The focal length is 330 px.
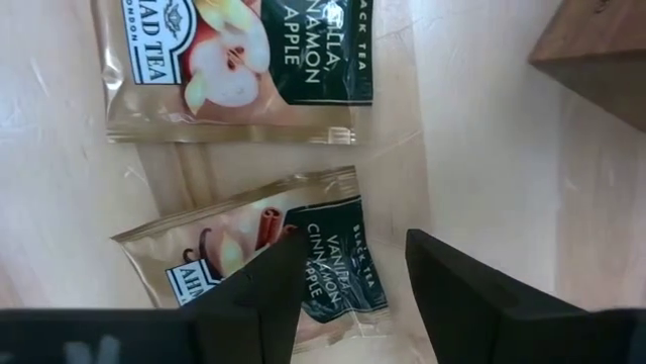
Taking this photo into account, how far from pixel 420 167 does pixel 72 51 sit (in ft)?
0.338

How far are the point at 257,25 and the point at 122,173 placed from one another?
2.30 inches

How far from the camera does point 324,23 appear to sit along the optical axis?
0.085 metres

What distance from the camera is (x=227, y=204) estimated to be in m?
0.099

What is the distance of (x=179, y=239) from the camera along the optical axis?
0.103 m

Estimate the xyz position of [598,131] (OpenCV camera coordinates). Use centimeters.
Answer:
(8.6, -1.6, 10.2)

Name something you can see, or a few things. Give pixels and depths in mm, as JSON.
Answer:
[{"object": "green-and-pale tea sachet", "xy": [337, 265], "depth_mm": 105}]

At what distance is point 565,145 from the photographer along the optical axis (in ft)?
0.336

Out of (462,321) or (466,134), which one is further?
(466,134)

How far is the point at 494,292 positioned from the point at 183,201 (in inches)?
3.40

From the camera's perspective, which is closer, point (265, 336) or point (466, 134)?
point (265, 336)

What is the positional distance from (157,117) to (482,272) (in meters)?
0.093

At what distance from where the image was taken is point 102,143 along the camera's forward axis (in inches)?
3.71

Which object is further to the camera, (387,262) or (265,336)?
(387,262)

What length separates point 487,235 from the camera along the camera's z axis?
110mm

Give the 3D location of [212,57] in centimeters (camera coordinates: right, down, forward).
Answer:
(-2.9, -3.3, 8.6)

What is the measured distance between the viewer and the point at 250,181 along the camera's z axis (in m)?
0.100

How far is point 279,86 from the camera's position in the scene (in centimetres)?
8.9
